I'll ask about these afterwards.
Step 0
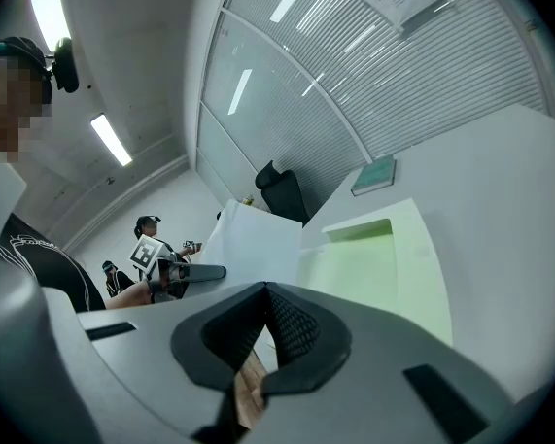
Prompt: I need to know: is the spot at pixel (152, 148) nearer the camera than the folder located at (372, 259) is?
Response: no

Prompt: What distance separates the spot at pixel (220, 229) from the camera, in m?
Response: 0.32 m

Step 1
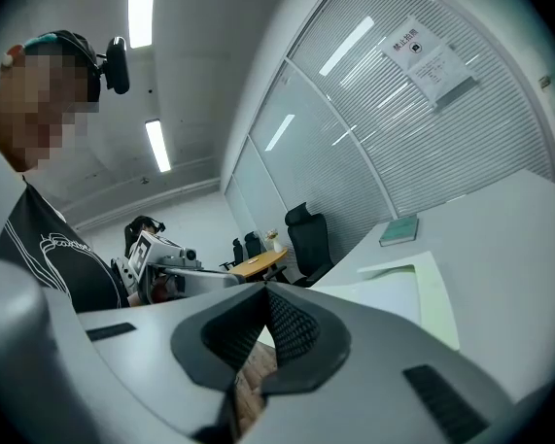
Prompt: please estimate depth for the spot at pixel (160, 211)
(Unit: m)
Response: 3.12 m

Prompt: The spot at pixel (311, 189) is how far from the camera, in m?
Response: 1.41 m

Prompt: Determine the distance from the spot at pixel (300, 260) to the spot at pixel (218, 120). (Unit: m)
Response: 3.09 m

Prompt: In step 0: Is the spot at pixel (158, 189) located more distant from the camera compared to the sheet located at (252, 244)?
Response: yes

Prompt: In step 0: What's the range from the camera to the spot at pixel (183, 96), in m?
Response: 1.49 m

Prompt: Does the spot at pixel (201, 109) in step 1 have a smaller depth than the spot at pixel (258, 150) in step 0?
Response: no

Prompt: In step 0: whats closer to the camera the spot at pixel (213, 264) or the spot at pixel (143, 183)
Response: the spot at pixel (213, 264)

